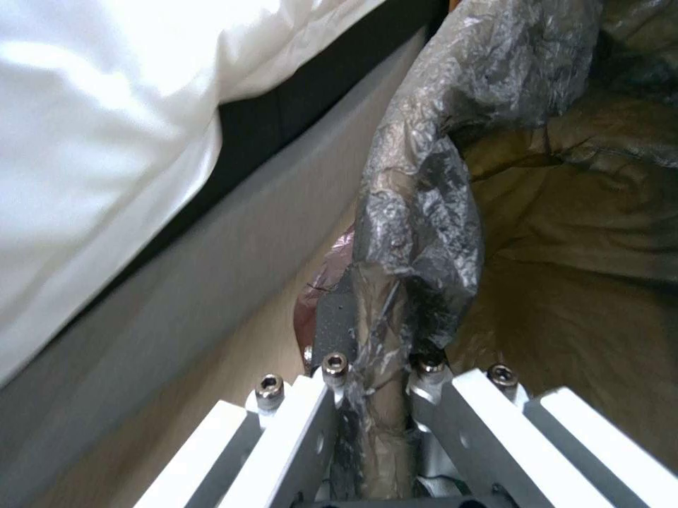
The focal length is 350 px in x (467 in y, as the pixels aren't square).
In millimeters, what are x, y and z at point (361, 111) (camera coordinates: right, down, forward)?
(48, -225, 710)

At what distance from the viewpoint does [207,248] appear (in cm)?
49.6

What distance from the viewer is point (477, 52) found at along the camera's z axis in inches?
4.57

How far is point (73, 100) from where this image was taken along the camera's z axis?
0.857 feet

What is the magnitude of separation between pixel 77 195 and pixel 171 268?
0.608ft

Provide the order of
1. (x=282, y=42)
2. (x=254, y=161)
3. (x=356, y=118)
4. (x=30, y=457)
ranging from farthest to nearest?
1. (x=356, y=118)
2. (x=254, y=161)
3. (x=282, y=42)
4. (x=30, y=457)

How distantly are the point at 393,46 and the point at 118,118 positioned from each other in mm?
659

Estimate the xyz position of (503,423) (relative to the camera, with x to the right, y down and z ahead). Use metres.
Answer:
(0.037, 0.028, 0.077)

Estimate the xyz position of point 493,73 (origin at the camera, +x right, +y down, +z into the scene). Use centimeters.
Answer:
(5.4, -4.7, 11.8)

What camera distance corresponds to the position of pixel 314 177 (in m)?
0.642

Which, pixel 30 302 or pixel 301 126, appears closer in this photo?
pixel 30 302

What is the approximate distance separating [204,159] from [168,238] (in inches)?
5.21

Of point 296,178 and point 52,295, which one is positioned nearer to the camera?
point 52,295

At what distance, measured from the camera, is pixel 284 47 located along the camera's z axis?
1.499 feet

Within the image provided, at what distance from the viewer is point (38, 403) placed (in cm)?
29.5

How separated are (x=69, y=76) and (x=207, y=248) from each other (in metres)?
0.258

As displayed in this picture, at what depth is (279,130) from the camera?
0.569 meters

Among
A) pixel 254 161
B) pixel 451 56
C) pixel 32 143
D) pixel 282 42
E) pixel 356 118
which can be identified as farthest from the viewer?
pixel 356 118

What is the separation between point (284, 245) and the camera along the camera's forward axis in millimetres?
624

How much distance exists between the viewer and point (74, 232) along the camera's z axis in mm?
274

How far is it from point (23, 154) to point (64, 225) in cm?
4.5

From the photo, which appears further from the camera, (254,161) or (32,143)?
(254,161)

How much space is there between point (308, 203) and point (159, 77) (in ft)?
1.182
